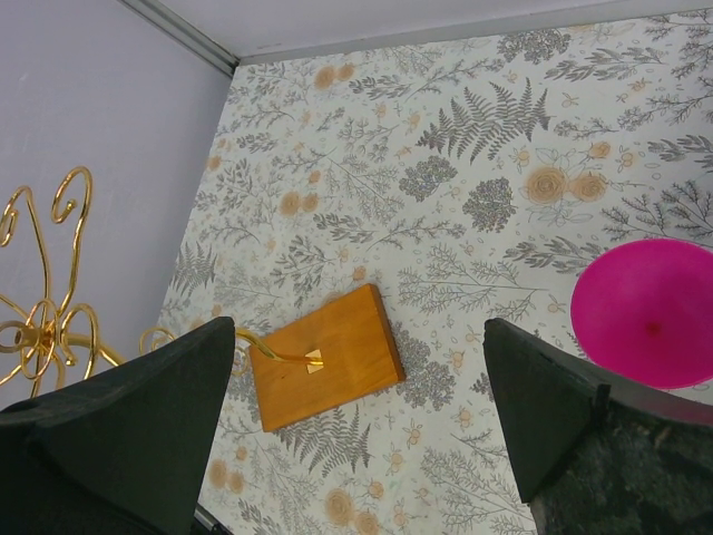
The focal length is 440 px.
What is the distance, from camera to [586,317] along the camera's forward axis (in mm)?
264

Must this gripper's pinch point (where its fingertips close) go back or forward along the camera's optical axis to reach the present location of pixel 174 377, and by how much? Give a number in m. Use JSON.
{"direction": "back", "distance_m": 0.048}

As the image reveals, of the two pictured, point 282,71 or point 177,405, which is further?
point 282,71

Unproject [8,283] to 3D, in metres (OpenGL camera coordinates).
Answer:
(-0.526, -0.017, -0.644)

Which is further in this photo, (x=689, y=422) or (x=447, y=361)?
(x=447, y=361)

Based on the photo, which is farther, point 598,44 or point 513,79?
point 513,79

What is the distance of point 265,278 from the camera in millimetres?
651

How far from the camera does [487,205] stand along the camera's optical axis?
0.481 meters

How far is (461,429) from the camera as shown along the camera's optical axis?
0.447m

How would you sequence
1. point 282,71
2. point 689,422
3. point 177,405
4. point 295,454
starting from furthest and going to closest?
1. point 282,71
2. point 295,454
3. point 177,405
4. point 689,422

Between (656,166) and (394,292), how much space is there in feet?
0.953

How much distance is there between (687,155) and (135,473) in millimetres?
475

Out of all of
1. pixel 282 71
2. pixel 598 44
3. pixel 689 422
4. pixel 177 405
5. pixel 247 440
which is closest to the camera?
pixel 689 422

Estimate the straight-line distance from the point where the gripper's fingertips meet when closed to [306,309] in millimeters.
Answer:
451

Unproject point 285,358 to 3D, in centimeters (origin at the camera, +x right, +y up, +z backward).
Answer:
(-8.7, -10.0, -51.0)

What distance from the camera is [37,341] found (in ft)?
0.986

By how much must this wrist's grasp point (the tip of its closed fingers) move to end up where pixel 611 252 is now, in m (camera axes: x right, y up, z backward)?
(0.150, 0.030, -0.108)

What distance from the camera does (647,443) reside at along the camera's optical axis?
64 millimetres

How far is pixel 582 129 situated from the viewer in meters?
0.441

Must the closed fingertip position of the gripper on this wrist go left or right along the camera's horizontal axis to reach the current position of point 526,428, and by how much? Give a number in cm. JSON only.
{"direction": "right", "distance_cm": 4.3}

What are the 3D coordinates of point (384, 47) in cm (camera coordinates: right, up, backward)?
(3.5, 31.9, -61.5)

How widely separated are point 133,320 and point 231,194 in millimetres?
308

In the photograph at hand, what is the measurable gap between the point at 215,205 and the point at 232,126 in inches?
5.81

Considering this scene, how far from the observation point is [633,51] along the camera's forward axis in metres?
0.428

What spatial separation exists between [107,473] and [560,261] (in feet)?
1.409

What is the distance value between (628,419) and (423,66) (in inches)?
22.81

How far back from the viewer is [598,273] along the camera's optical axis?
264mm
